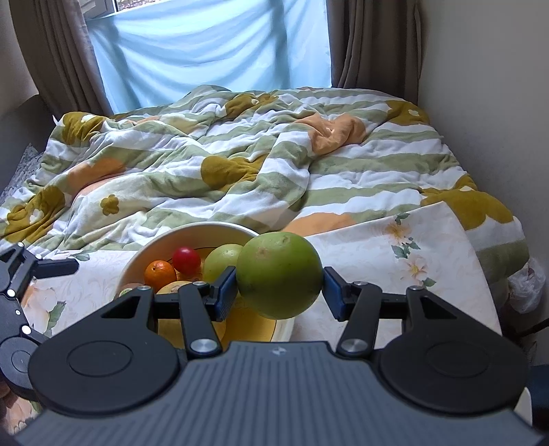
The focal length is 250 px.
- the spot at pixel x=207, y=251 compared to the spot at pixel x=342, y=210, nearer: the spot at pixel x=207, y=251
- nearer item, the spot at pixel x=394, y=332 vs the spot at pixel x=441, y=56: the spot at pixel x=394, y=332
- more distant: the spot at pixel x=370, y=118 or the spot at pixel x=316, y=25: the spot at pixel x=316, y=25
